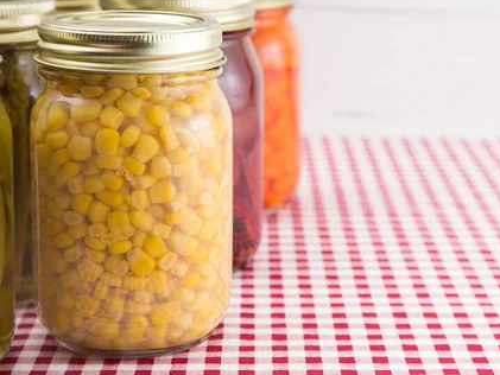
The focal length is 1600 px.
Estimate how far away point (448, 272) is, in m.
0.782
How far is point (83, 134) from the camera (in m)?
0.639
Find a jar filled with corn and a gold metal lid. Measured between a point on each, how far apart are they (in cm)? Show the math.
Jar filled with corn: pixel (131, 182), depth ≈ 64.1 cm
Gold metal lid: pixel (130, 42), depth ≈ 63.2 cm
Offset in the image plane ≈ 5.6 cm
Depth offset = 64.1 - 63.2 = 0.9 cm
Total distance = sqrt(offset in the image plane^2 + depth offset^2) = sqrt(5.6^2 + 0.9^2) = 5.7 cm
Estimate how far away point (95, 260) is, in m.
0.647
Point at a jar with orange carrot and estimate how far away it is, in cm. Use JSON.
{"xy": [273, 67], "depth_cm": 84.4}
